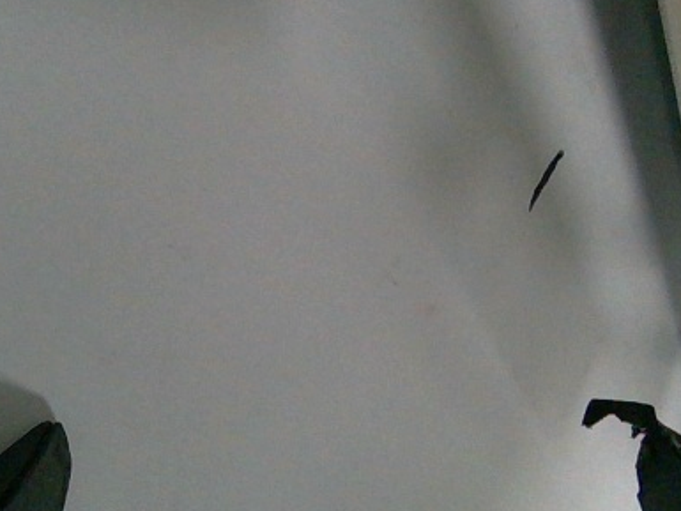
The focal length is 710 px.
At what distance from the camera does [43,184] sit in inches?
3.55

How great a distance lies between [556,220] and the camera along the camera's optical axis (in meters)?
0.210

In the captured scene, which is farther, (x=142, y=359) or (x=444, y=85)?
(x=444, y=85)

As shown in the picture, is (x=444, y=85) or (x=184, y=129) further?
(x=444, y=85)

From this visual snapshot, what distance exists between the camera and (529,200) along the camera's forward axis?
0.640ft

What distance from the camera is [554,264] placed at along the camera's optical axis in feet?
0.699

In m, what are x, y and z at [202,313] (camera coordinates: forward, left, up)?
(0.113, 0.022, -0.009)

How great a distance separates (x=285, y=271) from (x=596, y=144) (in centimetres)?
13.7

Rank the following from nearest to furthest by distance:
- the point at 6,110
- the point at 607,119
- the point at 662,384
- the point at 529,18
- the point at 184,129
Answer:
the point at 6,110, the point at 184,129, the point at 529,18, the point at 607,119, the point at 662,384

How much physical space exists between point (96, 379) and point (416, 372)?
84mm

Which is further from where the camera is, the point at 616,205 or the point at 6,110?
the point at 616,205

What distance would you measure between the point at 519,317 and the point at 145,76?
13.4 cm

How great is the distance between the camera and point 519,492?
21.9 cm

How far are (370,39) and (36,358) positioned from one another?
0.084m

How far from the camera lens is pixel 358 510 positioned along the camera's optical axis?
0.153 m

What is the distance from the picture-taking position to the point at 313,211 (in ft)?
0.426

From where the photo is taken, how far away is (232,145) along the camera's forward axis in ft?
0.372

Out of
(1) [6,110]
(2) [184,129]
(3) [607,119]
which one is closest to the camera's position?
(1) [6,110]

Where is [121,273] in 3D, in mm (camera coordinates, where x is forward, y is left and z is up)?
(101, 32, -3)

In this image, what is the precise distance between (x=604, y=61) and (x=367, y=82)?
113 mm

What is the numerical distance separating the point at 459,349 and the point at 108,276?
102 mm

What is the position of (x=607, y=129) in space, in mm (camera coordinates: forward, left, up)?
(229, -82, 39)

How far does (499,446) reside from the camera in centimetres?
20.4
